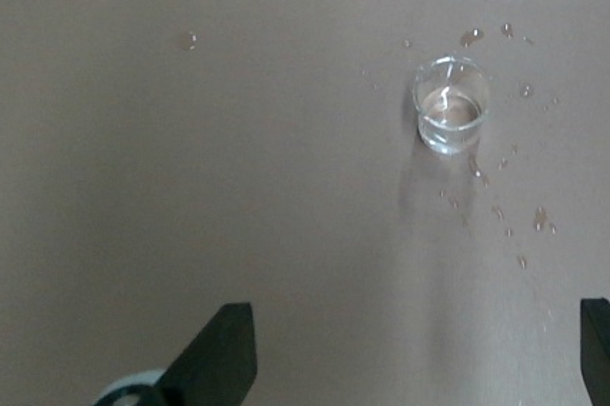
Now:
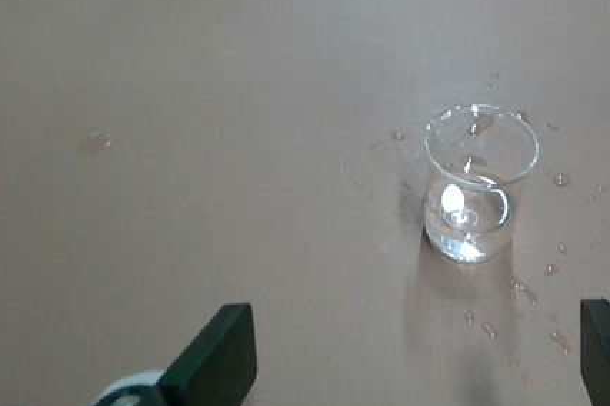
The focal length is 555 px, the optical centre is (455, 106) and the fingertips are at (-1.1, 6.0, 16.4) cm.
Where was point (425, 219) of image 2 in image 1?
[418, 123]
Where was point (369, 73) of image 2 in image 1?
out of view
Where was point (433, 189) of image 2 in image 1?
[425, 102]
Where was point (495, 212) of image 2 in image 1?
[469, 117]
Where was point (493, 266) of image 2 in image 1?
[463, 158]
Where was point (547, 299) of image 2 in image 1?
[496, 184]
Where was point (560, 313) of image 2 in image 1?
[503, 196]
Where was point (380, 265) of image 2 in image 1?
[384, 154]
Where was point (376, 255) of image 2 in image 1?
[382, 147]
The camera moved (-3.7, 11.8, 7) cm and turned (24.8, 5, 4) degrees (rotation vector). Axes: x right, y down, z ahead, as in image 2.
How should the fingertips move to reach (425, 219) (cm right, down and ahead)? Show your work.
Same point in image 1: (418, 123)
Lens distortion: small
With the camera's turn undone = (418, 123) rotated by (-24.8, -5, -4) degrees = (371, 390)
Parallax in y = 390 − 219 = 171 px
Pixels from centre = 390 − 106 = 284 px
Depth = (focal length × move down − pixels from centre × move ahead) ÷ parallax = (555 × 11.8 − 284 × 7) ÷ 171 = (6549 − 1988) ÷ 171 = 4561 ÷ 171 = 26.7 cm
Right of the camera = (x − centre x) × depth ÷ focal length = (425 − 455) × 26.7 ÷ 555 = -1.4 cm
Down from the camera = (y − centre y) × depth ÷ focal length = (219 − 106) × 26.7 ÷ 555 = 5.4 cm
Offset = (right, down, depth) − fingertips = (-1.4, 5.4, 26.7) − (-1.1, 6.0, 16.4) = (-0.3, -0.6, 10.3) cm
Is that point where the fingertips would close? no
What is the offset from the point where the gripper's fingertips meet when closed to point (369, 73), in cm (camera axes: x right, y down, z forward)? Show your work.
Same point in image 1: out of view, so can't triangulate
Estimated depth ≈ 36.3 cm
Right of the camera = (x − centre x) × depth ÷ focal length = (369 − 455) × 36.3 ÷ 555 = -5.6 cm
Down from the camera = (y − centre y) × depth ÷ focal length = (73 − 106) × 36.3 ÷ 555 = -2.2 cm
Offset = (right, down, depth) − fingertips = (-5.6, -2.2, 36.3) − (-1.1, 6.0, 16.4) = (-4.5, -8.2, 19.9) cm
Is that point where the fingertips would close? no
